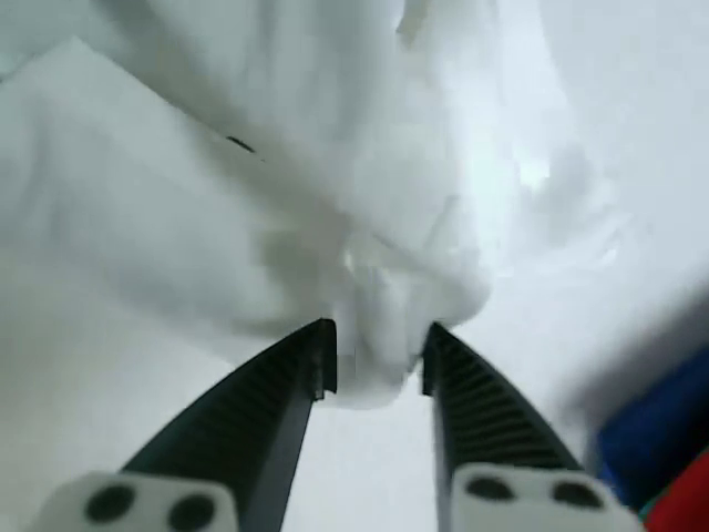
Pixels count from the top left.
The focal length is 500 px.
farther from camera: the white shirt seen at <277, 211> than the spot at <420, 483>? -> no
